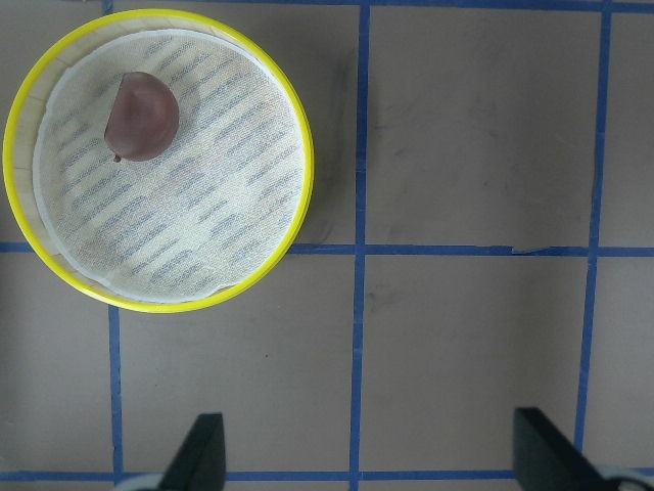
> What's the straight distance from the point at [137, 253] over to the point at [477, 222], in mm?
roughly 316 millimeters
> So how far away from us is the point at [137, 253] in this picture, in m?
Depth: 0.380 meters.
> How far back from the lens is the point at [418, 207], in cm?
Its depth is about 46.7 centimeters.
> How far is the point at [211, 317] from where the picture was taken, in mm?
Somewhere near 472 millimeters.
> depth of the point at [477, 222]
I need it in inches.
18.5 inches.
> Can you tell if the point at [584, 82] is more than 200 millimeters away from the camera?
yes
